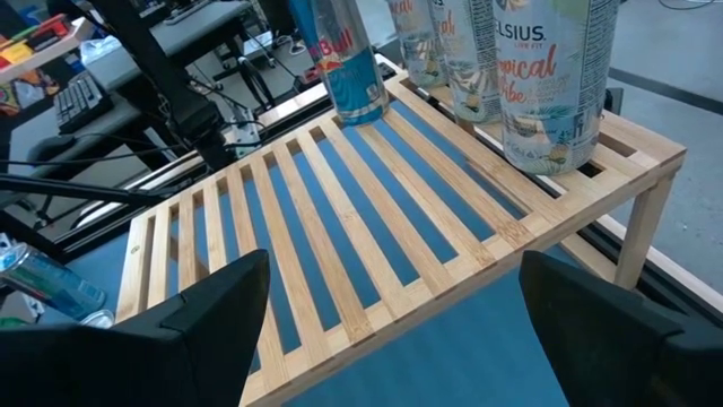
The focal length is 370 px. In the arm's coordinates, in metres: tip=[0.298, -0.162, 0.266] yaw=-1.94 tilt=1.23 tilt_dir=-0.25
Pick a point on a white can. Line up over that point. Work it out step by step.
White can: pixel (556, 33)
Spot straight below the gripper: (451, 391)
Offset right in the image ≈ 0.085 m
Offset up in the image ≈ 0.110 m
Image right, in the arm's axes = (cos(yaw), sin(yaw)) = (cos(-1.94), sin(-1.94)) = (-0.361, -0.933)
Image up, in the arm's axes = (-sin(yaw), cos(yaw)) = (0.933, -0.361)
Move = offset right · image right + offset up · image up = 0.085 · (-0.361, -0.933) + 0.110 · (0.933, -0.361) = (0.072, -0.119) m
New position = tip + move = (0.298, -0.162) + (0.072, -0.119) = (0.370, -0.281) m
Length of the move = √(0.072² + (-0.119)²) = 0.139 m
Lined up before moving (within 0.02 m)? 0.139 ≥ 0.02, so no
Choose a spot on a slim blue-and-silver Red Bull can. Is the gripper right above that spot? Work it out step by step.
Slim blue-and-silver Red Bull can: pixel (328, 18)
Spot straight below the gripper: (451, 391)
Offset right in the image ≈ -0.036 m
Offset up in the image ≈ 0.241 m
Image right, in the arm's axes = (cos(yaw), sin(yaw)) = (cos(-1.94), sin(-1.94)) = (-0.361, -0.933)
Image up, in the arm's axes = (-sin(yaw), cos(yaw)) = (0.933, -0.361)
Move = offset right · image right + offset up · image up = -0.036 · (-0.361, -0.933) + 0.241 · (0.933, -0.361) = (0.238, -0.053) m
New position = tip + move = (0.298, -0.162) + (0.238, -0.053) = (0.536, -0.215) m
Length of the move = √(0.238² + (-0.053)²) = 0.244 m
Lined up (within 0.02 m)? 0.244 ≥ 0.02, so no
